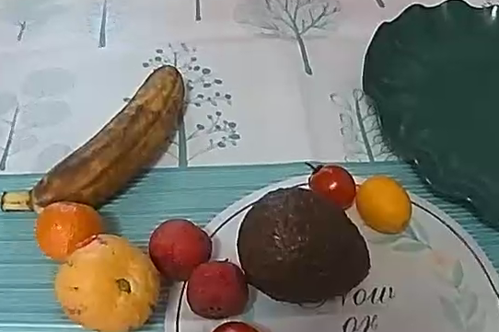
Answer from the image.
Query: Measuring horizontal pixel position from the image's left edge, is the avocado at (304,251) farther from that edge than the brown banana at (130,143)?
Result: yes
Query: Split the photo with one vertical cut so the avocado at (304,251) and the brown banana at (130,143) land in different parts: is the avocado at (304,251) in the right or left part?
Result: right
